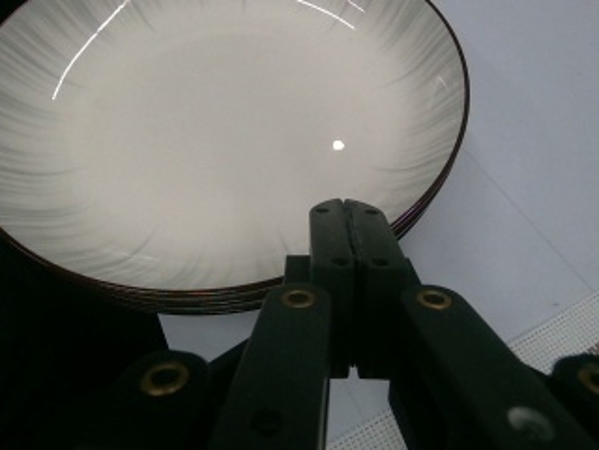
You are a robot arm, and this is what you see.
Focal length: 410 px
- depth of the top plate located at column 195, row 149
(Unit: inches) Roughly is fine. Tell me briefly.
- Estimated at 7 inches.
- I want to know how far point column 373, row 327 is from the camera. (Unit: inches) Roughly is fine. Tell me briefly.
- Depth: 3 inches.
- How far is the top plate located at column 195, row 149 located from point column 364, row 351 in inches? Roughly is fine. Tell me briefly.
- I get 5 inches.
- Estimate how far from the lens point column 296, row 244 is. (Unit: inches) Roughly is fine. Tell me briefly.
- Its depth is about 6 inches.
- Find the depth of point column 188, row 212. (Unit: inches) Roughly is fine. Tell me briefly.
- Roughly 7 inches from the viewpoint.
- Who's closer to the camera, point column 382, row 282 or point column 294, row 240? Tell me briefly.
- Point column 382, row 282 is in front.
